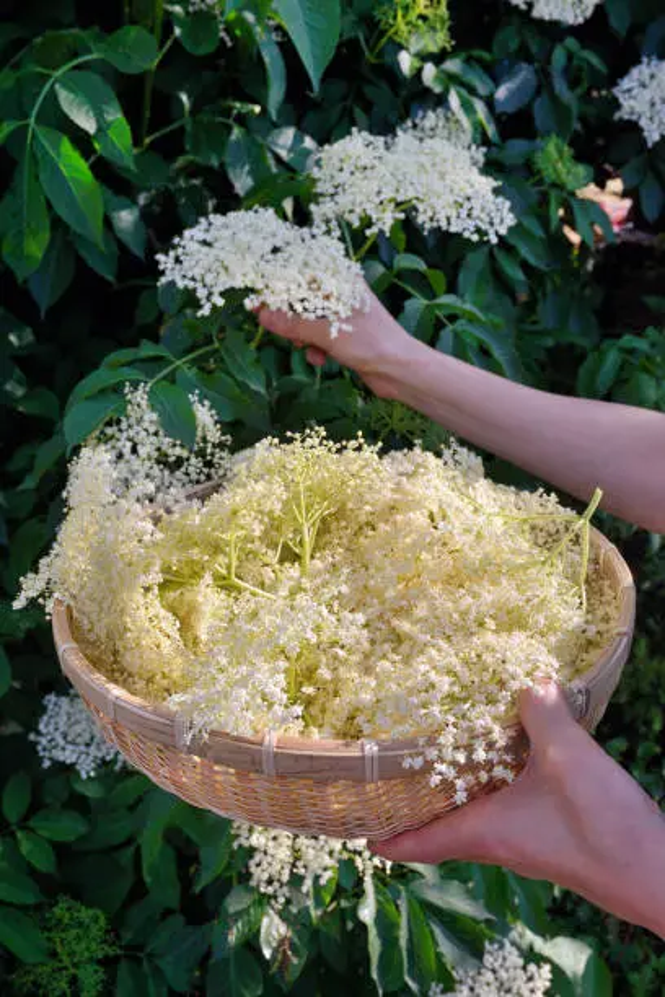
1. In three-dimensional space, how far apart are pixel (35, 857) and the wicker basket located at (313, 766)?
0.68 m
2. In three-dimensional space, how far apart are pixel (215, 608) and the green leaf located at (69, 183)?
0.41 m
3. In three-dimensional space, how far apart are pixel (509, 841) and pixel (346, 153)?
0.56 m
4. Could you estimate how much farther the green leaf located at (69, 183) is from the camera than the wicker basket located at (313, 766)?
0.35 m
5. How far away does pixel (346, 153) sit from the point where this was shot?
1.36 m
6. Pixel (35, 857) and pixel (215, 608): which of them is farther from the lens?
pixel (35, 857)
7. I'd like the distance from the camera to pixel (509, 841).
1.06 m
